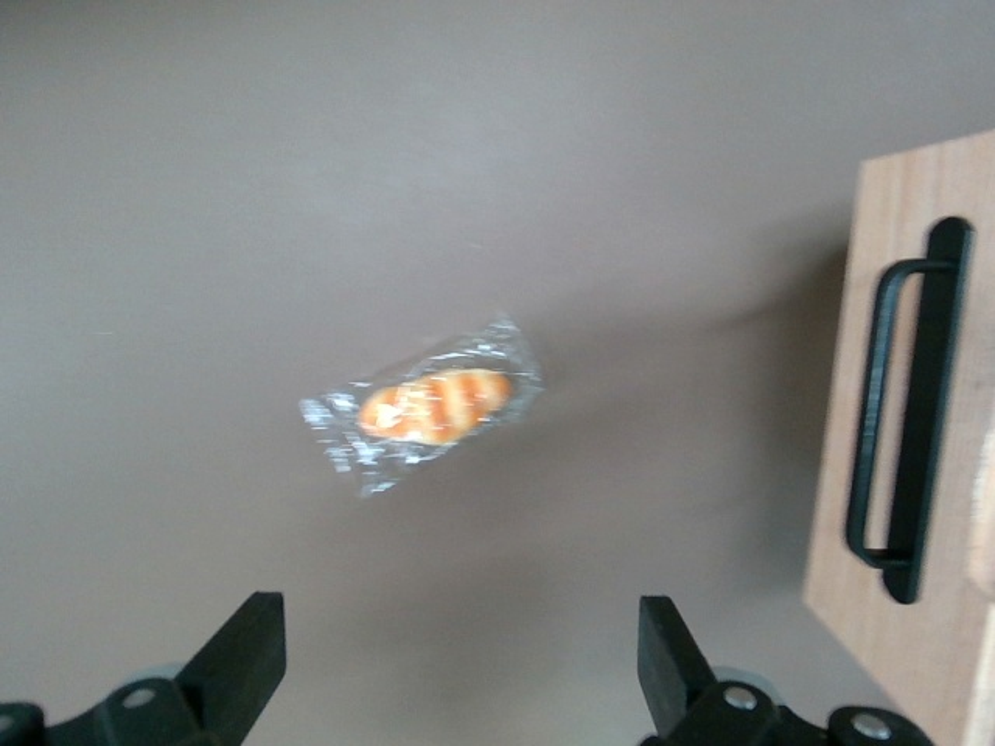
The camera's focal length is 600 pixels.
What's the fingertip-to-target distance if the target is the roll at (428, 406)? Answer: 355 millimeters.
